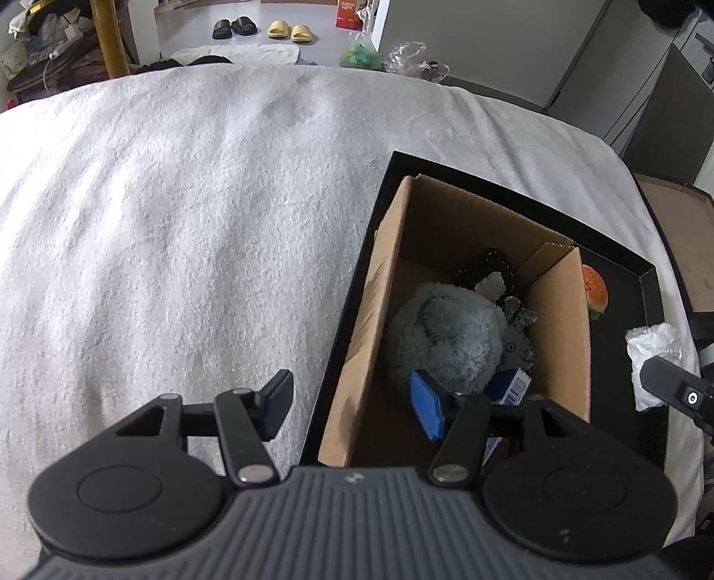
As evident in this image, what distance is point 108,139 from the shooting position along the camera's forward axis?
1.123ft

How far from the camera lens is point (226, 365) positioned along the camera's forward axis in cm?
23.8

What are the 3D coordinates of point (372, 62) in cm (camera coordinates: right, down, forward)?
(8.0, -96.2, 111.2)

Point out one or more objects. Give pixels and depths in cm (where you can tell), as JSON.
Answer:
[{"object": "crumpled white soft wad", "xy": [653, 352]}, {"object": "burger plush", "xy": [596, 290], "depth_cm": 28.7}, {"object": "small blue-and-white carton", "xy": [512, 386], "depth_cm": 19.4}, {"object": "white blanket", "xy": [201, 222], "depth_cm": 29.7}, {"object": "black tray", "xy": [643, 285]}, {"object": "cardboard box", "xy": [562, 321], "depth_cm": 21.8}]

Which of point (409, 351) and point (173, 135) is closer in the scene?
point (409, 351)

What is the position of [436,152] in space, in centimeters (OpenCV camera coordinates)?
(10.8, -18.7, 39.1)

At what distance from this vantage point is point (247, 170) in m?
0.34

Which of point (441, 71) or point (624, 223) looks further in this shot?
point (441, 71)

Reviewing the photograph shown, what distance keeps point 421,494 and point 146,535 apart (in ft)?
0.17

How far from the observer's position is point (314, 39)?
4.455 ft

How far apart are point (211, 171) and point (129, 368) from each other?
0.751ft

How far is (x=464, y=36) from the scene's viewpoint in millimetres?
1020

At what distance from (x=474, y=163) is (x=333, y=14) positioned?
6.767 feet

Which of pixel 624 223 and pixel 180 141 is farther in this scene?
pixel 624 223

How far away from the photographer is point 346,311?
0.792 feet

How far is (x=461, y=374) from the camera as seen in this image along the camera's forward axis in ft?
0.60

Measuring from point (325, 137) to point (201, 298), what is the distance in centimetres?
24.7

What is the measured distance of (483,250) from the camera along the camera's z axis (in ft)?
0.84
